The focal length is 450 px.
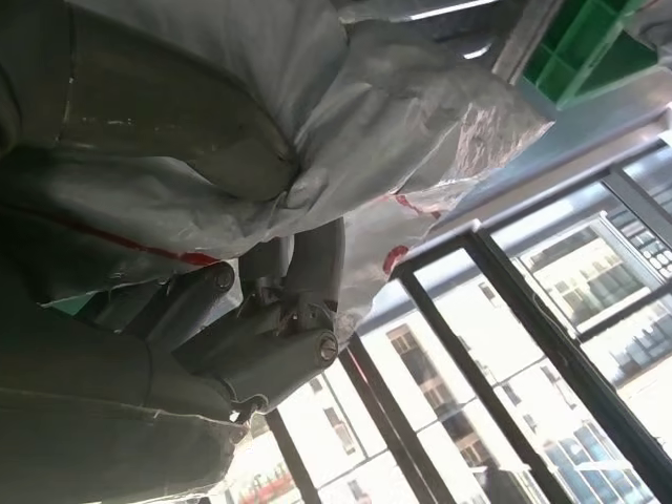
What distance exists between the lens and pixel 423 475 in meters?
2.553

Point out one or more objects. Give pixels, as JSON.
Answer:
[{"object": "package", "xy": [356, 117]}]

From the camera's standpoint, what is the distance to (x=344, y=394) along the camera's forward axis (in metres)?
2.724

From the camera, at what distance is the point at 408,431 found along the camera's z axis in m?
2.646

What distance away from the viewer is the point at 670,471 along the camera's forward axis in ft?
7.912
